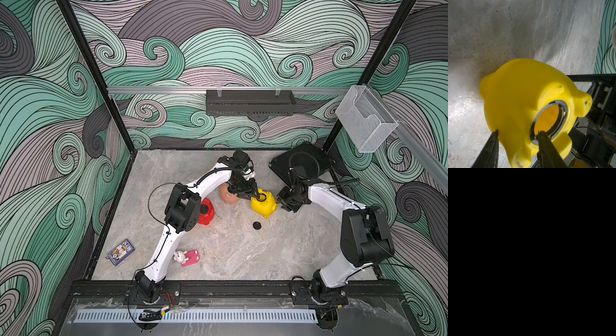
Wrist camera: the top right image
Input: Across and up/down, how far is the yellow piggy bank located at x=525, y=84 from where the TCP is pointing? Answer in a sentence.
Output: Jog 0.6cm to the right and 3.8cm up.
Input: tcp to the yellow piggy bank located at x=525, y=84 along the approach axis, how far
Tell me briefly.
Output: Around 1.8cm to go.
